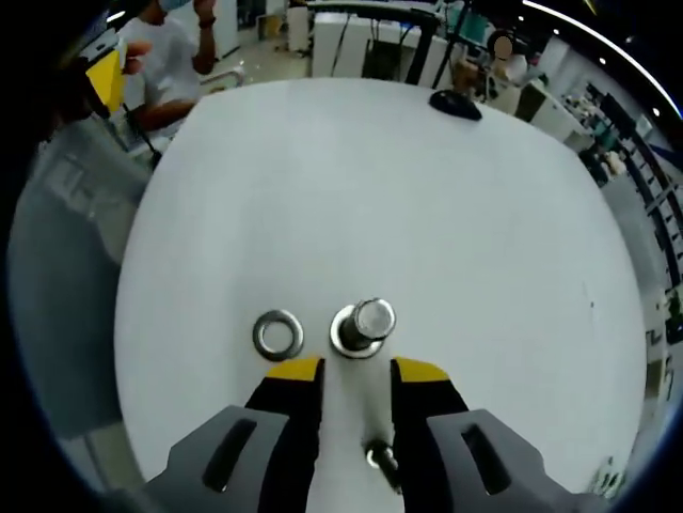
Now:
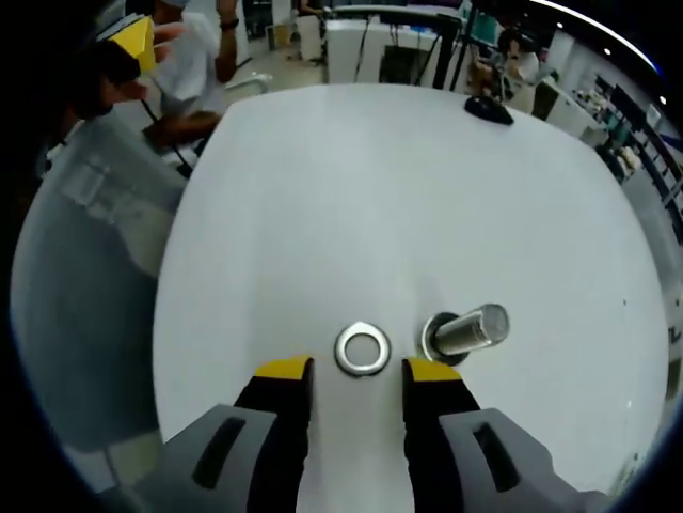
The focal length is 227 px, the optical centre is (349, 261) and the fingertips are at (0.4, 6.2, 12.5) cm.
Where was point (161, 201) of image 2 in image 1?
[128, 193]
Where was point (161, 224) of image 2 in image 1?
[127, 215]
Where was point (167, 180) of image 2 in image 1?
[132, 173]
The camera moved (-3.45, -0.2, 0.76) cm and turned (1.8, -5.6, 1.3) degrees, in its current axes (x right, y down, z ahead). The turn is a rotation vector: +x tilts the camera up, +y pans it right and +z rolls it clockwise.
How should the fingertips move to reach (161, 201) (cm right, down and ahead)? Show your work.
Match in image 1: (128, 193)
Lens distortion: too large to triangulate
Depth by eye ≈ 17.9 cm
Right of the camera ≈ -20.7 cm
Down from the camera ≈ -6.6 cm
Offset = (right, down, depth) - fingertips = (-20.7, -6.6, 17.9) - (0.4, 6.2, 12.5) = (-21.1, -12.8, 5.4) cm
Is that point where the fingertips would close? no
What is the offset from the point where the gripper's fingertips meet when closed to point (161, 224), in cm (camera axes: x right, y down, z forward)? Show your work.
Match in image 1: (127, 215)
Lens distortion: too large to triangulate
Depth by eye ≈ 17.9 cm
Right of the camera ≈ -20.2 cm
Down from the camera ≈ -3.9 cm
Offset = (right, down, depth) - fingertips = (-20.2, -3.9, 17.9) - (0.4, 6.2, 12.5) = (-20.6, -10.1, 5.4) cm
Is that point where the fingertips would close? no
